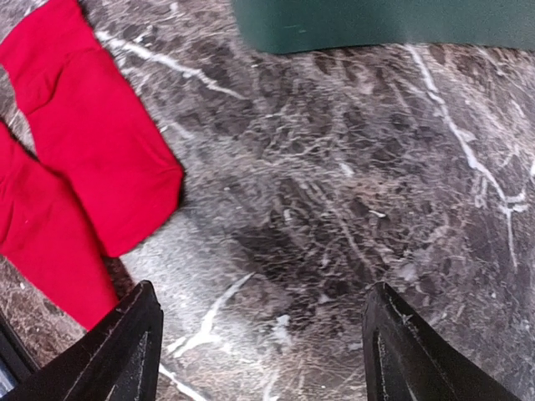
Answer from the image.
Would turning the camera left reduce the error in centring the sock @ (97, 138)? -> yes
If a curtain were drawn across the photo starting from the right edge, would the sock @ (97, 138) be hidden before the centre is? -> no
